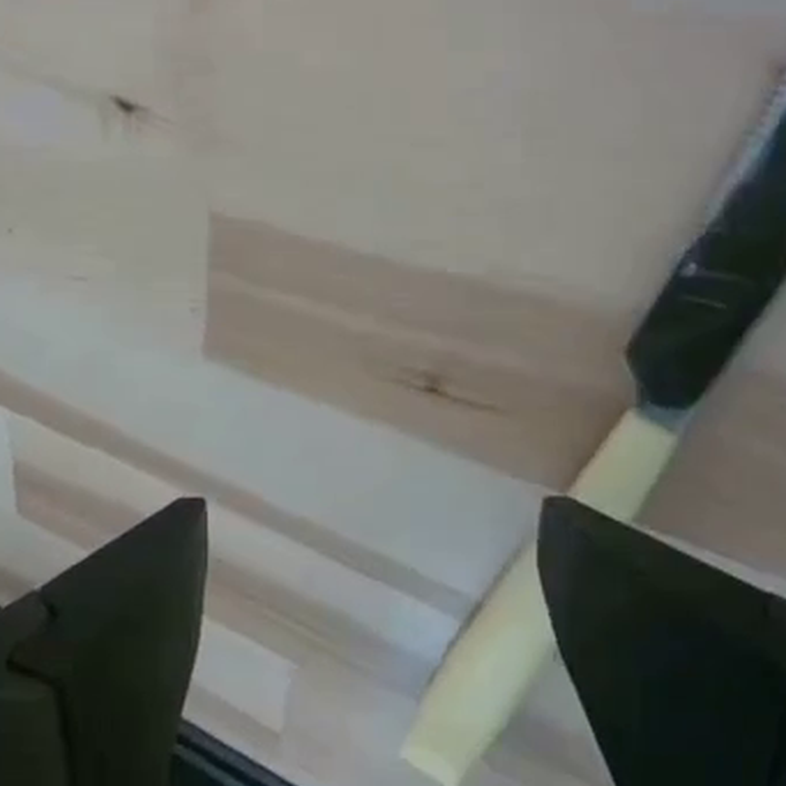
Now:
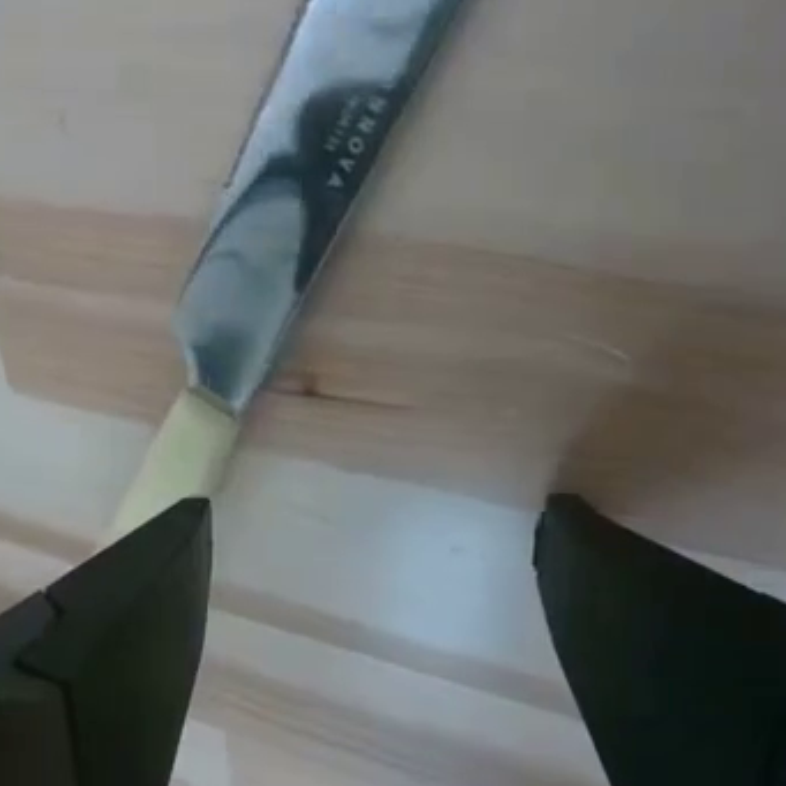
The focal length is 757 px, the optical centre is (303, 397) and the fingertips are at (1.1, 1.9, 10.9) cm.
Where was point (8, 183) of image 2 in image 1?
[255, 206]
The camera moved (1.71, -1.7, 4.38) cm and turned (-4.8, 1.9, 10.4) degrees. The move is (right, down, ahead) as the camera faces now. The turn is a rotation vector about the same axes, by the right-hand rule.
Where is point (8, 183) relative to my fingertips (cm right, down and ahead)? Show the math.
In image 1: (255, 206)
Lens distortion: small
Corrected for the turn = (255, 206) rotated by (4.8, -1.9, -10.4) degrees = (188, 151)
Parallax in x = 188 - 8 = 180 px
Pixels from centre = 188 - 303 = -115 px
Depth = (focal length * move right - pixels from centre * move ahead) / parallax = (757 * 1.71 - (-115) * 4.38) / 180 = (1294.47 - (-503.7)) / 180 = 1798.17 / 180 = 10.0 cm
Right of the camera = (x - centre x) * depth / focal length = (8 - 303) * 10.0 / 757 = -3.9 cm
Down from the camera = (y - centre y) * depth / focal length = (183 - 397) * 10.0 / 757 = -2.8 cm
Offset = (right, down, depth) - fingertips = (-3.9, -2.8, 10.0) - (1.1, 1.9, 10.9) = (-5.0, -4.7, -0.9) cm
If I closed now, would that point be between the fingertips? no
